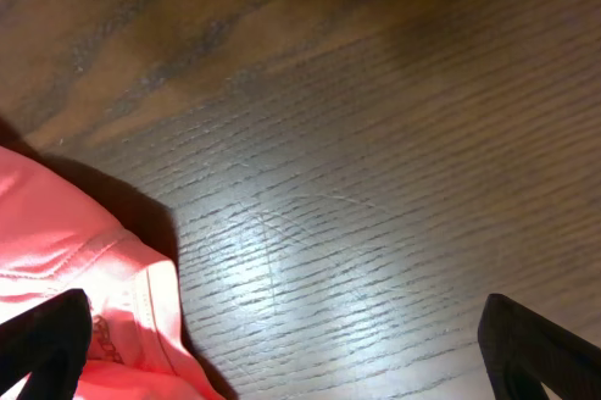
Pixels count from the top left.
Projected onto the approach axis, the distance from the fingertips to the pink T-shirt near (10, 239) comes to 0.043 meters.
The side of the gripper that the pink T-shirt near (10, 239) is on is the left.
